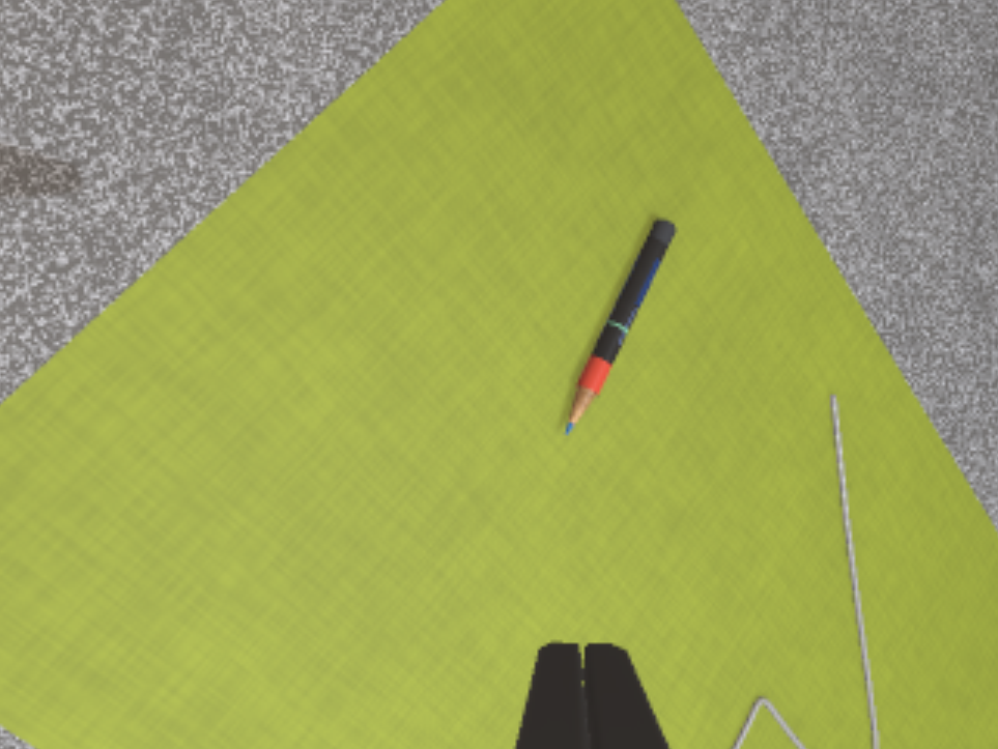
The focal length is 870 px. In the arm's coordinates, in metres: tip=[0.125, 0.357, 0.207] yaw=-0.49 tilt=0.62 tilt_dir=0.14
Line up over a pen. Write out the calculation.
Pen: at (620, 318)
Spot straight below the gripper: (233, 457)
Offset right in the picture: about 0.161 m
Offset up in the picture: about 0.054 m
Picture right, in the arm's axes = (cos(yaw), sin(yaw)) = (cos(-0.49), sin(-0.49)) = (0.882, -0.471)
Picture up, in the arm's axes = (-sin(yaw), cos(yaw)) = (0.471, 0.882)
Move = offset right * picture right + offset up * picture up = 0.161 * (0.882, -0.471) + 0.054 * (0.471, 0.882) = (0.167, -0.028) m
New position = tip + move = (0.125, 0.357) + (0.167, -0.028) = (0.292, 0.329) m
Distance to move = sqrt(0.167^2 + (-0.028)^2) = 0.169 m
Lined up before moving (within 0.02 m)? 0.169 >= 0.02, so no
